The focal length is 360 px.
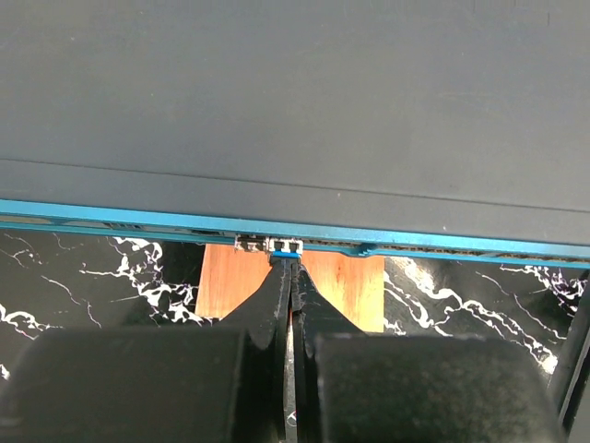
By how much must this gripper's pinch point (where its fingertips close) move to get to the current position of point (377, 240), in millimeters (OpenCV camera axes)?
(35, -13, -2)

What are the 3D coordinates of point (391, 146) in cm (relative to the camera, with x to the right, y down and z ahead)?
(4.2, -3.4, 15.7)

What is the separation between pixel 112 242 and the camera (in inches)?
16.50

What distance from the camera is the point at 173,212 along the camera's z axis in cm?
13.6

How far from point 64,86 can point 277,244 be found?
0.11 metres

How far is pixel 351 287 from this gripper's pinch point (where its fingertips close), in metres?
0.30

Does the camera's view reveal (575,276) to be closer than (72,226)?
No

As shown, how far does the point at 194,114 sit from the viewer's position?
14.7 centimetres

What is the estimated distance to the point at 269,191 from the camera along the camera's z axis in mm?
144

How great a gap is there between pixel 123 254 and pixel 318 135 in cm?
34.5

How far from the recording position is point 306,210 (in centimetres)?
14.5

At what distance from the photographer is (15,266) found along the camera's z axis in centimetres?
39.4

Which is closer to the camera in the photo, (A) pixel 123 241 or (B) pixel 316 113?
(B) pixel 316 113

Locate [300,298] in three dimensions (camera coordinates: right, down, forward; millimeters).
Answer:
(1, 20, 100)

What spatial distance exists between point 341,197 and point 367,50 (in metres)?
0.07

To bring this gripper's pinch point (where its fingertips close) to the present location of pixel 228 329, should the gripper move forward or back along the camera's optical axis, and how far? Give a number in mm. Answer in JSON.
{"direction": "back", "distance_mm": 115}

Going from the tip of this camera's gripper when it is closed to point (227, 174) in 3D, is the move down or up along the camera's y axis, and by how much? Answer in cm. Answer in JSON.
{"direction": "up", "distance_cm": 3.9}

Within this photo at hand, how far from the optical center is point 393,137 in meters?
0.16

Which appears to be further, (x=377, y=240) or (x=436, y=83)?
(x=436, y=83)

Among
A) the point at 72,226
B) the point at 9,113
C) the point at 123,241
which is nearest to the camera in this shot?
the point at 9,113

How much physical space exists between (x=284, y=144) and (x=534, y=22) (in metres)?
0.15

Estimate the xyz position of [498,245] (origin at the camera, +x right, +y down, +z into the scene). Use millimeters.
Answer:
(88, 9, 155)

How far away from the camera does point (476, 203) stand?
0.516 feet

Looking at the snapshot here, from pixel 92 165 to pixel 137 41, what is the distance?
0.06 meters

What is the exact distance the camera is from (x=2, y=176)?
12.9 centimetres

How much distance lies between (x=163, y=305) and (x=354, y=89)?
0.34 m

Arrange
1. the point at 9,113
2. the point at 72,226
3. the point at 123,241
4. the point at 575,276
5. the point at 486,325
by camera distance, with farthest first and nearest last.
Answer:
the point at 575,276, the point at 486,325, the point at 123,241, the point at 72,226, the point at 9,113
